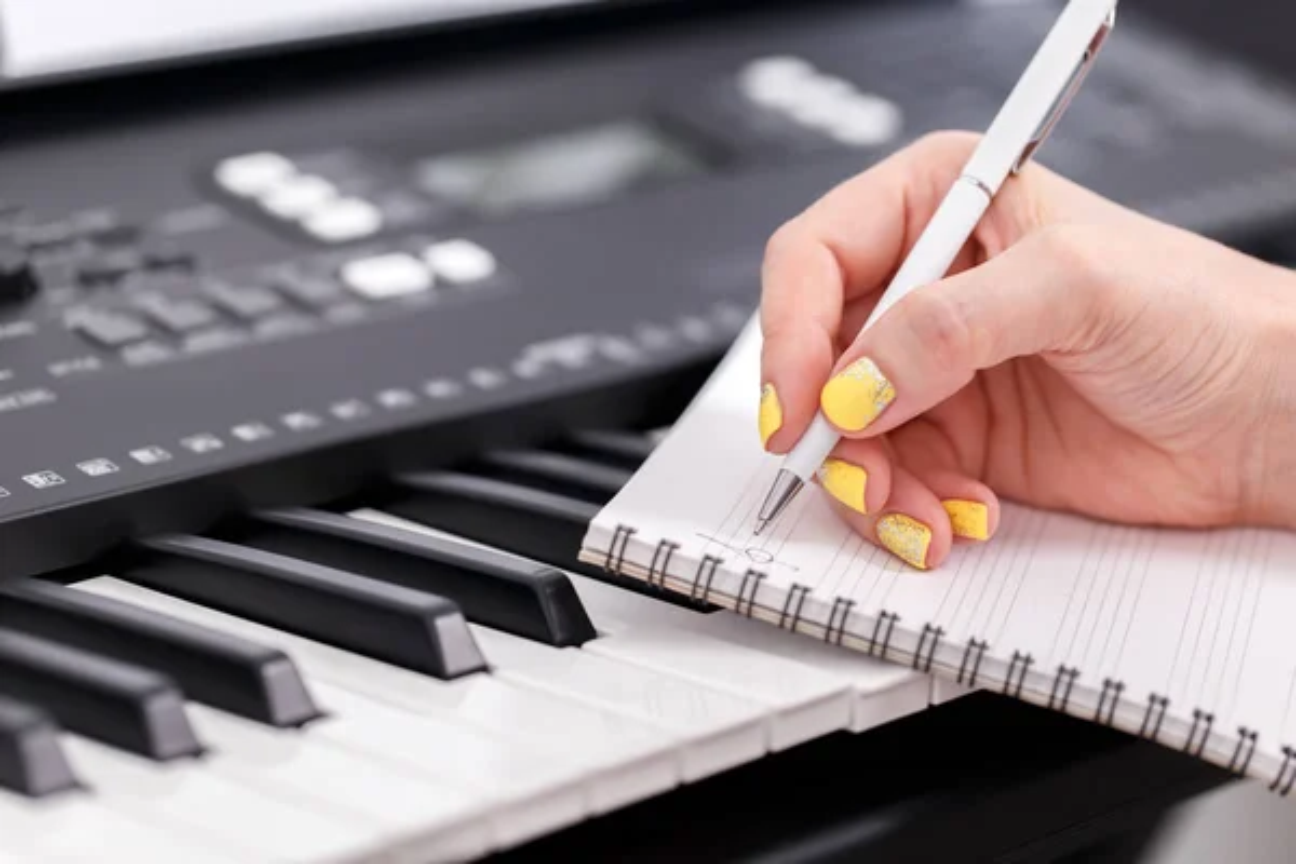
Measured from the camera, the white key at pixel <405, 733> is 533 mm away.
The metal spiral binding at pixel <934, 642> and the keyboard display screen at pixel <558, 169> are 262 mm apart.
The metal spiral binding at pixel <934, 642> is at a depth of 561 mm.
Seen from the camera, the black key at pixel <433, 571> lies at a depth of 597 mm.
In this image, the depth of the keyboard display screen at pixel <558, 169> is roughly 782 mm.
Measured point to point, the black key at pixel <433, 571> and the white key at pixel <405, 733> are 70 mm apart.
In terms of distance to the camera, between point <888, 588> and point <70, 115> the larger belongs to point <70, 115>.
